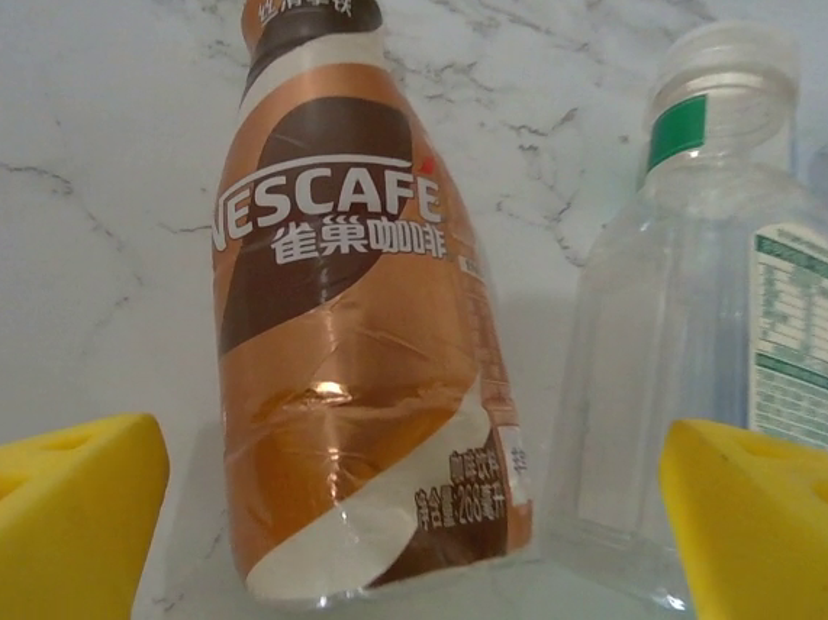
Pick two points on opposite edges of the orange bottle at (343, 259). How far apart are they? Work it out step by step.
Real size ≈ 5.2 cm
Opposite edges: (215, 275), (474, 243)
Apparent size = √((474 - 215)² + (275 - 243)²) = 261 px
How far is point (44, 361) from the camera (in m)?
0.133
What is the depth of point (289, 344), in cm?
9.5
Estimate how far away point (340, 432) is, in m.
0.089
